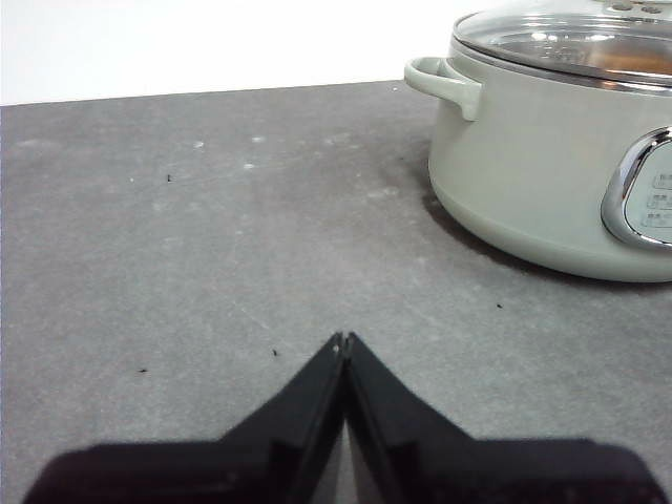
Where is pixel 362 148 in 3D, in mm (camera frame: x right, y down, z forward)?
(21, -114, 523)

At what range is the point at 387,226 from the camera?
15.33 inches

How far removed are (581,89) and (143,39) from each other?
59.1cm

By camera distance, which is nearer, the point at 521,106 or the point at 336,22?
the point at 521,106

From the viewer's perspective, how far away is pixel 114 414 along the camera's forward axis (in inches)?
9.44

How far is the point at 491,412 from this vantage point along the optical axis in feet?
0.795

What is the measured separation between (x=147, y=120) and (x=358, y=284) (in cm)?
40.8

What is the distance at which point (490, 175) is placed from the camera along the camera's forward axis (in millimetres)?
314

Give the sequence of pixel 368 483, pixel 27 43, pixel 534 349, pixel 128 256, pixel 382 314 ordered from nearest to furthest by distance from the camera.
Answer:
pixel 368 483 → pixel 534 349 → pixel 382 314 → pixel 128 256 → pixel 27 43

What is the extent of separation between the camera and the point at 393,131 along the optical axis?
563 millimetres

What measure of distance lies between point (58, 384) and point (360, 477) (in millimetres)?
219

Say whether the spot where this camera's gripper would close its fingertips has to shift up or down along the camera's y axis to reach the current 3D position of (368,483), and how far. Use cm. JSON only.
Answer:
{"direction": "down", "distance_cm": 1.8}

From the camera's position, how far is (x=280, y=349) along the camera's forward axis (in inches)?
10.88

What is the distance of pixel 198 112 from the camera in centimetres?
61.7

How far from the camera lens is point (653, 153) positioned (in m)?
0.250

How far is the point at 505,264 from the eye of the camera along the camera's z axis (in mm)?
347

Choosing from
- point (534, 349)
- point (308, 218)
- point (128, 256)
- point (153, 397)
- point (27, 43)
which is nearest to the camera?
point (153, 397)

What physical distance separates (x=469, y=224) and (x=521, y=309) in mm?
73

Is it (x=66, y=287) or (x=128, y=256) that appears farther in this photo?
(x=128, y=256)

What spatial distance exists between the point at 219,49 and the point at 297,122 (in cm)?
19.3

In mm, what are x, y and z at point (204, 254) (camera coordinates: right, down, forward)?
(-104, 1, 355)

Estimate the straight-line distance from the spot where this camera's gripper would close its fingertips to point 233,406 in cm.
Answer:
13.5

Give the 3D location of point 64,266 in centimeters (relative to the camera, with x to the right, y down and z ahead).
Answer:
(-19.8, 1.0, 34.1)

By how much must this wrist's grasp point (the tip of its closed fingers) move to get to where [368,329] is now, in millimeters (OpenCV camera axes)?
(15, 20, 158)

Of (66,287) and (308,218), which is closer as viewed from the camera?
(66,287)

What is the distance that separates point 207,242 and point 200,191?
0.087m

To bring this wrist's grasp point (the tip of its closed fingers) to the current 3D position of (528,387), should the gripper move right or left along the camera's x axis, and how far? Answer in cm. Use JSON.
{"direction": "right", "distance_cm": 9.8}
